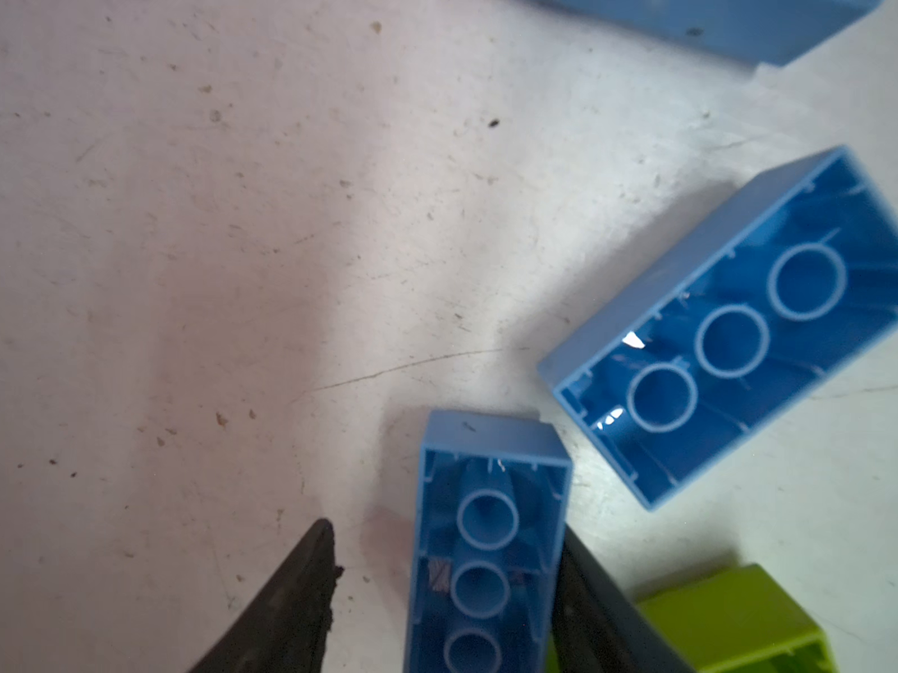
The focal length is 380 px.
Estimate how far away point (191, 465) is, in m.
0.110
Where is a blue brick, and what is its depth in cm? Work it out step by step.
Position in the image: (494, 473)
Edges: (414, 541), (560, 551)
Size in the image = sqrt((560 - 414)^2 + (551 - 541)^2) = 146 px
Real size ≈ 3.1 cm
Distance from the camera = focal length * real size / size in the image = 380 * 3.1 / 146 = 8.1 cm
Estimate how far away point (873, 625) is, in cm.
10.0
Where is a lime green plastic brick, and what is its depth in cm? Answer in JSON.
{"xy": [737, 627], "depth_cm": 8.5}
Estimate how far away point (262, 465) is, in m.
0.108
